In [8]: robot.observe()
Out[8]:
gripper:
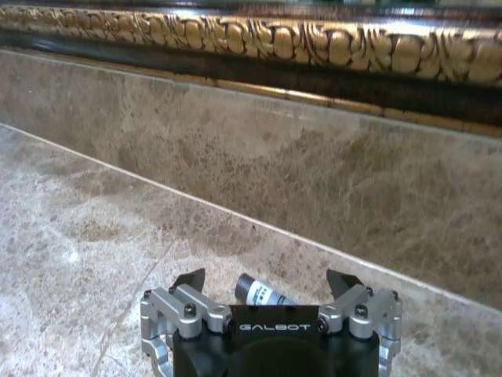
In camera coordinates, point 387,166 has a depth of 20.4 centimetres.
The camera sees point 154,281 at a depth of 27.9 centimetres.
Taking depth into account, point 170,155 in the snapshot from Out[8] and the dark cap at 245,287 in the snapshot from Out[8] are 16.4 centimetres apart.
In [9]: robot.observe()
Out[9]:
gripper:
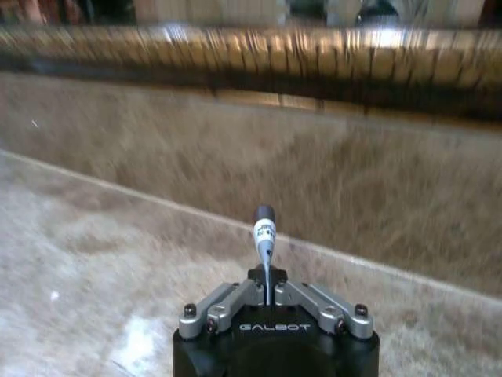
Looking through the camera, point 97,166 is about 40.4 centimetres away.
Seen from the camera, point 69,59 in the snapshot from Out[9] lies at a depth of 30.9 centimetres.
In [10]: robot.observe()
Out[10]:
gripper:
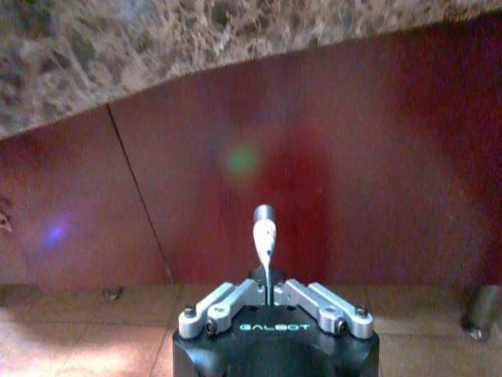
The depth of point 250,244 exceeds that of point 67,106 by 20.6 centimetres.
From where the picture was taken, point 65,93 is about 31.9 centimetres away.
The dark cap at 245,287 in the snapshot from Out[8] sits 24.3 centimetres from the camera.
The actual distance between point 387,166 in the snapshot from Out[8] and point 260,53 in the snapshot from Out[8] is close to 12.2 centimetres.
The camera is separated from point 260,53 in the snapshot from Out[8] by 19.2 centimetres.
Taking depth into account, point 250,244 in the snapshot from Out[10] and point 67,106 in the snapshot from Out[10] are 35.4 centimetres apart.
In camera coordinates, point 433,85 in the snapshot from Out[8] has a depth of 15.9 centimetres.
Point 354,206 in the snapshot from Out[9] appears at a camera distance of 25.5 centimetres.
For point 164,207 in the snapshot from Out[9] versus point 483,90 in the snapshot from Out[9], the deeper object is point 164,207 in the snapshot from Out[9].
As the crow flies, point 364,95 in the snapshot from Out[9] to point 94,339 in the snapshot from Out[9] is 30.3 centimetres.
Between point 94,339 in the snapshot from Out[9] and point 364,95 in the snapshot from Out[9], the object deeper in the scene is point 94,339 in the snapshot from Out[9].
